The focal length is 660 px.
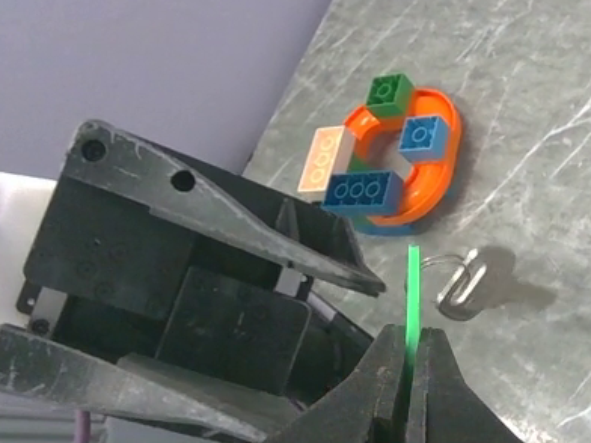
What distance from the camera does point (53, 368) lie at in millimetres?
225

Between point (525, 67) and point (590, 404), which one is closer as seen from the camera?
point (590, 404)

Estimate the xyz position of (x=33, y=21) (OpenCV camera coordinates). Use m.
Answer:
(-0.226, -0.177, 0.654)

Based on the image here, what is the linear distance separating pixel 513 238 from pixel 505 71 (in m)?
0.15

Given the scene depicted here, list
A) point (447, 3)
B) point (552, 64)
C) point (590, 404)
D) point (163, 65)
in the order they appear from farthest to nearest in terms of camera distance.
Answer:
point (163, 65) → point (447, 3) → point (552, 64) → point (590, 404)

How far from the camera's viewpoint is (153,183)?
231 millimetres

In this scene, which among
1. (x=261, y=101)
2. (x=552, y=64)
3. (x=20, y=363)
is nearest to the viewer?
(x=20, y=363)

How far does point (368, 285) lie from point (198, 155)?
0.61m

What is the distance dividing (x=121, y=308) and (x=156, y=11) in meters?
0.53

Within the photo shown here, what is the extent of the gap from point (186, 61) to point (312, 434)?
69.1 centimetres

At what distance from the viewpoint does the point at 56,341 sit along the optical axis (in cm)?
23.4

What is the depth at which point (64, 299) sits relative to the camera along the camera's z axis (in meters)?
0.24

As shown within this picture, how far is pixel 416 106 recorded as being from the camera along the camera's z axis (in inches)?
22.43

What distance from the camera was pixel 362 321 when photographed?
0.58 meters

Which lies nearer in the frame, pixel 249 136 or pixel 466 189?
pixel 466 189

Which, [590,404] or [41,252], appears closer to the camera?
[41,252]

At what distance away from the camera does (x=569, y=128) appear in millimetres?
478

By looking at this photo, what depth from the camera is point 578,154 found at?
1.527 feet

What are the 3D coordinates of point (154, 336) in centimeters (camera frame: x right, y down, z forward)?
(-4.7, 4.0, 24.0)

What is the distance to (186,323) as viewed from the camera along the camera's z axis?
0.23 m

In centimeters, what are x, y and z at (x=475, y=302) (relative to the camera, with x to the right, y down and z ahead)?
(14.0, 6.3, 49.5)

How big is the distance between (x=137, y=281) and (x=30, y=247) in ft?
0.12
